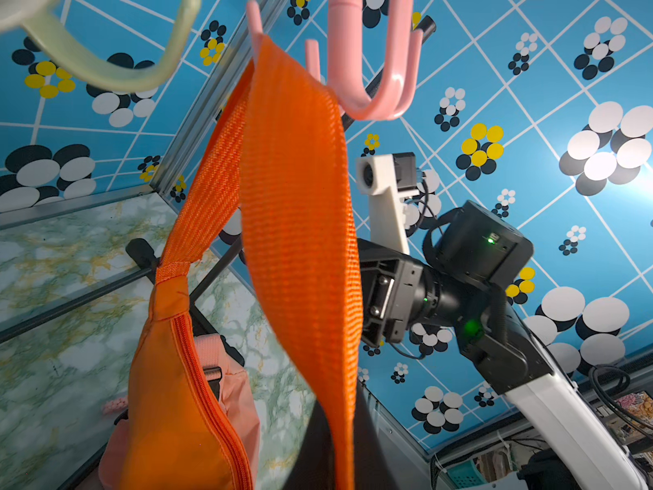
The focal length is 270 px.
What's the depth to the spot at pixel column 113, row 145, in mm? 539 mm
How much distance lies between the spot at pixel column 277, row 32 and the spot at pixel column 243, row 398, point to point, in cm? 66.2 cm
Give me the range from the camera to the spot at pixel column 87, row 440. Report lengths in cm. 37.0 cm
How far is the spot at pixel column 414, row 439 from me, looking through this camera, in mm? 809 mm
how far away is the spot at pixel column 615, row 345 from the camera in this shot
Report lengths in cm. 55.5 cm
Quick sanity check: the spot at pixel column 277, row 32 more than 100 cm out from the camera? No
